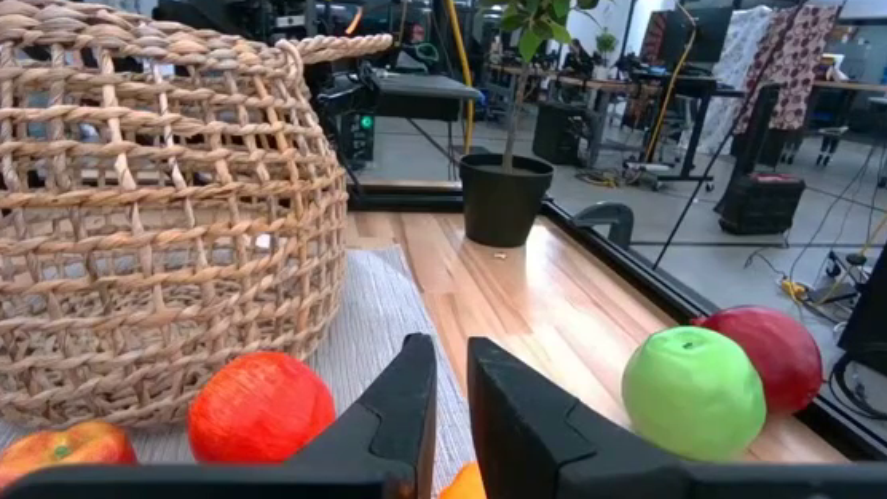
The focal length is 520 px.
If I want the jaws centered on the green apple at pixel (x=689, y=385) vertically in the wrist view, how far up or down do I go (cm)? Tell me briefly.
11.6 cm down.
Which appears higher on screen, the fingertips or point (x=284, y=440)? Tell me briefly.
The fingertips are higher in the photo.
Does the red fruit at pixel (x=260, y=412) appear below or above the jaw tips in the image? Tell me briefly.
In the image, the red fruit at pixel (x=260, y=412) is below the jaw tips.
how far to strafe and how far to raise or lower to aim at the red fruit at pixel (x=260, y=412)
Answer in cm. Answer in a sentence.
That's 8.0 cm to the left and 9.1 cm down.
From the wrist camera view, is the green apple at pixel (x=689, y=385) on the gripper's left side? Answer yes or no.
No
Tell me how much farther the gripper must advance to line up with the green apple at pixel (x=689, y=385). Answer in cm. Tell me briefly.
16.4 cm in the pointing direction.
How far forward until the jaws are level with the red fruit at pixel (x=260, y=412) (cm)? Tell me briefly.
10.5 cm ahead.
